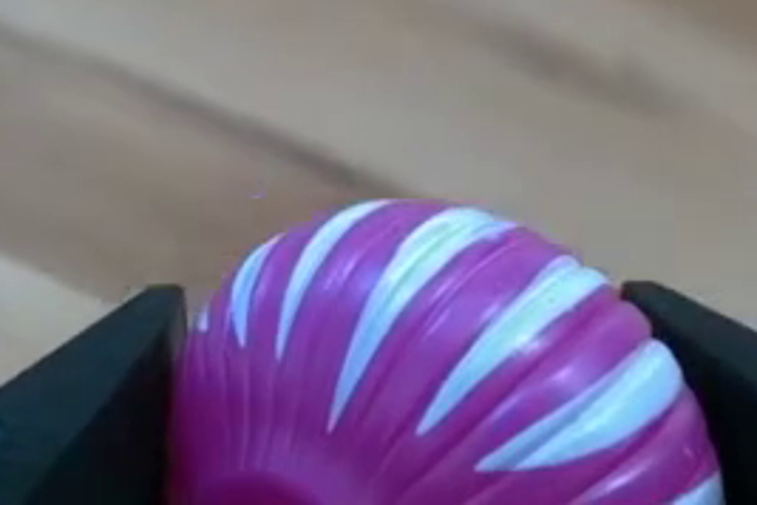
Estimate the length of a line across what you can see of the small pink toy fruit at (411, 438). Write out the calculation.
Actual size ≈ 4.6 cm
Edge pixels: (171, 438), (707, 438)
Size in pixels = 707 - 171 = 536 px
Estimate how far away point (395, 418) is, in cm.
7.0
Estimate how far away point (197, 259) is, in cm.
17.8
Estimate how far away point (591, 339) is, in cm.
7.2
